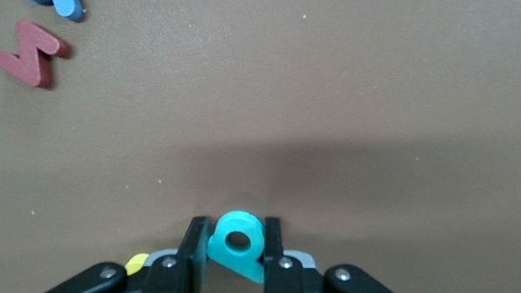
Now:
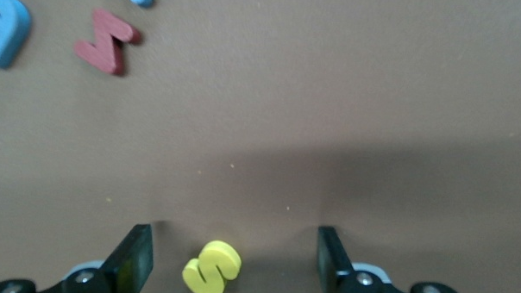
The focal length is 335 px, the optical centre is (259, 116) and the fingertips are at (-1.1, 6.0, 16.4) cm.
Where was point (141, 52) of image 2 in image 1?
[70, 66]
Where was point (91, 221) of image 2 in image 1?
[13, 234]
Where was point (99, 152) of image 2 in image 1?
[23, 164]
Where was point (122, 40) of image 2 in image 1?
[48, 53]
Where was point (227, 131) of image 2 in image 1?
[157, 146]
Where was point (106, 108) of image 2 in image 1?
[32, 120]
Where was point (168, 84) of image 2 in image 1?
[98, 99]
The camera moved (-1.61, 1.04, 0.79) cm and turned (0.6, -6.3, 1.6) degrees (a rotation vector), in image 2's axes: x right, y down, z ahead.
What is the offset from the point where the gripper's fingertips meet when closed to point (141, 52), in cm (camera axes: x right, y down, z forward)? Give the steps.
Match in image 1: (70, 66)
Lens distortion: small, but the point shifts too little to triangulate reliably
Estimated depth ≈ 15.7 cm
Right of the camera = (x − centre x) × depth ÷ focal length = (141 − 259) × 15.7 ÷ 335 = -5.5 cm
Down from the camera = (y − centre y) × depth ÷ focal length = (52 − 116) × 15.7 ÷ 335 = -3.0 cm
From the fingertips = (right, down, depth) − fingertips = (-5.5, -3.0, 15.7) − (-1.1, 6.0, 16.4) = (-4.4, -9.0, -0.7) cm
If I closed now, would that point be between the fingertips? no
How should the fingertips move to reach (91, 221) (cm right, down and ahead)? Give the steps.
Match in image 1: (13, 234)
Lens distortion: small
Without the rotation = (13, 234) rotated by (-0.6, 6.3, -1.6) degrees = (68, 236)
Parallax in x = 68 − 91 = -23 px
Pixels from centre = 68 − 259 = -191 px
Depth = (focal length × move right − pixels from centre × move ahead) ÷ parallax = (335 × (-1.61) − (-191) × 0.79) ÷ (-23) = (-539.35 − (-150.89)) ÷ (-23) = -388.46 ÷ (-23) = 16.9 cm
Right of the camera ≈ -8.6 cm
Down from the camera ≈ 5.4 cm
From the fingertips = (right, down, depth) − fingertips = (-8.6, 5.4, 16.9) − (-1.1, 6.0, 16.4) = (-7.5, -0.6, 0.5) cm
If I closed now, would that point be between the fingertips? no
